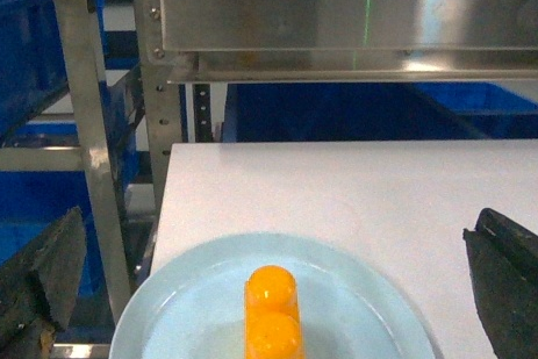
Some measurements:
Could you work out the full three-part move from my fingertips to the yellow block? Answer in centimeters. Round it. -> right: 1 centimeter, then down: 14 centimeters, then forward: 7 centimeters
